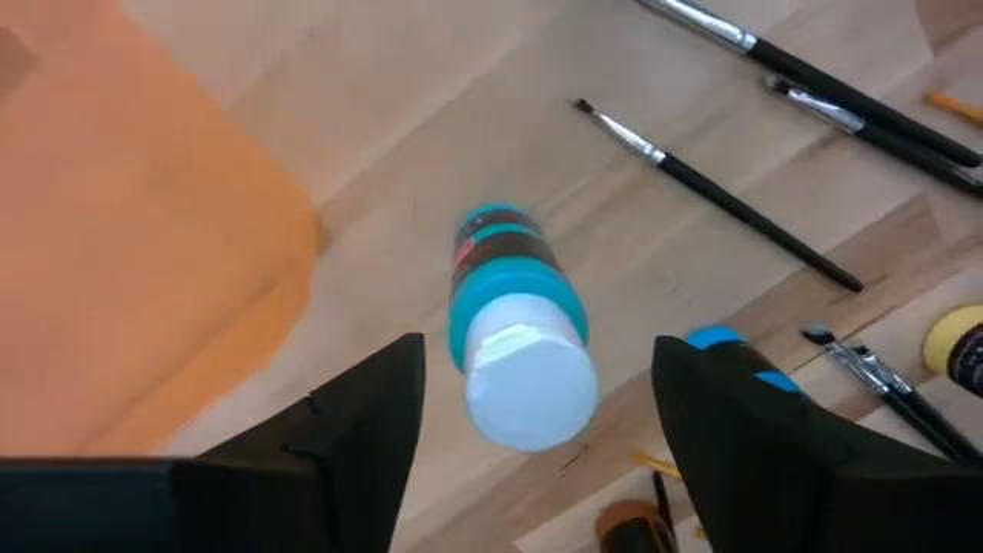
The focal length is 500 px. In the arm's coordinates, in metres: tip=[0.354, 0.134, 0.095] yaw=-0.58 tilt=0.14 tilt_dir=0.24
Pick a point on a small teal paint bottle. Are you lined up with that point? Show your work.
Small teal paint bottle: at (521, 346)
Where the gripper would land: (540, 367)
Offset right in the image ≈ -0.007 m
Offset up in the image ≈ 0.010 m
Image right, in the arm's axes = (cos(yaw), sin(yaw)) = (cos(-0.58), sin(-0.58)) = (0.836, -0.548)
Image up, in the arm's axes = (-sin(yaw), cos(yaw)) = (0.548, 0.836)
Move = offset right * image right + offset up * image up = -0.007 * (0.836, -0.548) + 0.010 * (0.548, 0.836) = (0.000, 0.012) m
Target = tip + move = (0.354, 0.134) + (0.000, 0.012) = (0.354, 0.146) m
Distance to move = sqrt(0.000^2 + 0.012^2) = 0.012 m
Lined up (within 0.02 m)? 0.012 < 0.02, so yes
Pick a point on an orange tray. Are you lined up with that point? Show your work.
Orange tray: at (125, 231)
Where the gripper would land: (540, 367)
Offset right in the image ≈ -0.137 m
Offset up in the image ≈ 0.020 m
Image right, in the arm's axes = (cos(yaw), sin(yaw)) = (cos(-0.58), sin(-0.58)) = (0.836, -0.548)
Image up, in the arm's axes = (-sin(yaw), cos(yaw)) = (0.548, 0.836)
Move = offset right * image right + offset up * image up = -0.137 * (0.836, -0.548) + 0.020 * (0.548, 0.836) = (-0.104, 0.092) m
Target = tip + move = (0.354, 0.134) + (-0.104, 0.092) = (0.250, 0.226) m
Distance to move = sqrt((-0.104)^2 + 0.092^2) = 0.139 m
Lined up (within 0.02 m)? 0.139 >= 0.02, so no
